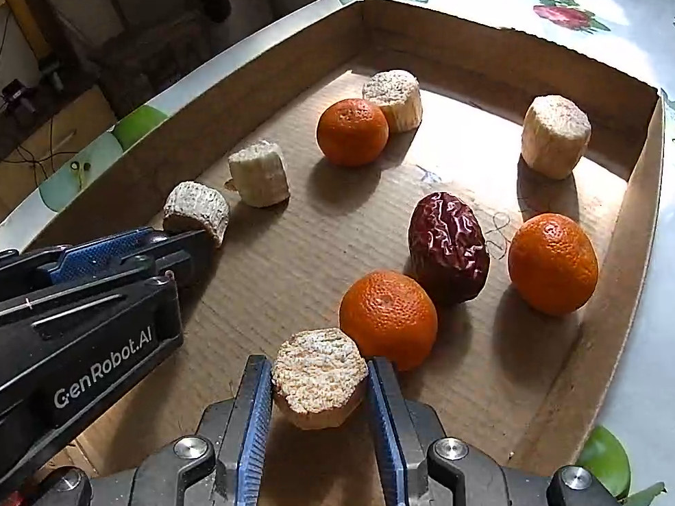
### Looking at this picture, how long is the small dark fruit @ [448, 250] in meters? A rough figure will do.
0.04

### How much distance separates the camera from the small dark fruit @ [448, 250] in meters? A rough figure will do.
0.13

